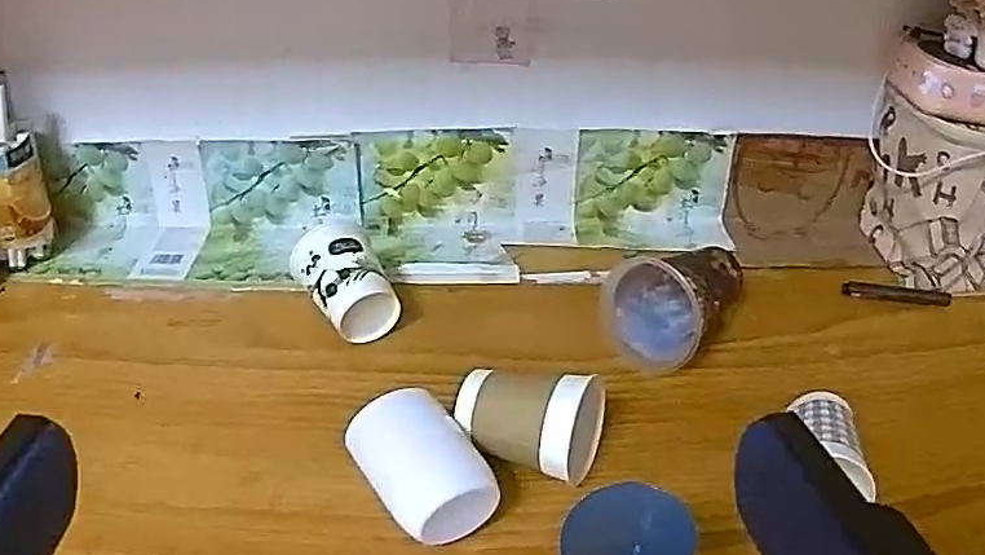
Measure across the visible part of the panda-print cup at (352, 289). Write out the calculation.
True span ≈ 10.5 cm
Endpoints: (306, 231), (388, 333)
Span in pixels = sqrt((388 - 306)^2 + (333 - 231)^2) = 131 px
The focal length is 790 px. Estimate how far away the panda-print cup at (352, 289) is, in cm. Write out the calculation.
Distance = focal length * true span / span in pixels = 790 * 10.5 / 131 = 63.3 cm
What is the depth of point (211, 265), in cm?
72.8
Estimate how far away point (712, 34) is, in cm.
66.9
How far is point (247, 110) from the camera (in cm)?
73.6
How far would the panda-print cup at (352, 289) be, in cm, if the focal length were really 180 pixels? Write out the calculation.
Distance = focal length * true span / span in pixels = 180 * 10.5 / 131 = 14.4 cm
